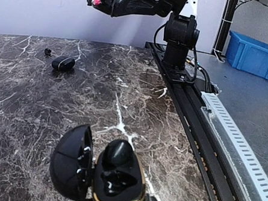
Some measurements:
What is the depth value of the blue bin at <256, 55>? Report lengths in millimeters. 662 mm
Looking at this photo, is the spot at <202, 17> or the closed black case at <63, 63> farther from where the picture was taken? the spot at <202, 17>
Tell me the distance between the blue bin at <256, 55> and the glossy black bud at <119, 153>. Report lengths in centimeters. 75 cm
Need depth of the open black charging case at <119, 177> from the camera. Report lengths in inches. 3 in
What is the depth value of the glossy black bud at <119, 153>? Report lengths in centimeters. 9 cm
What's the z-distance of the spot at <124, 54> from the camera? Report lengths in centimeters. 60 cm
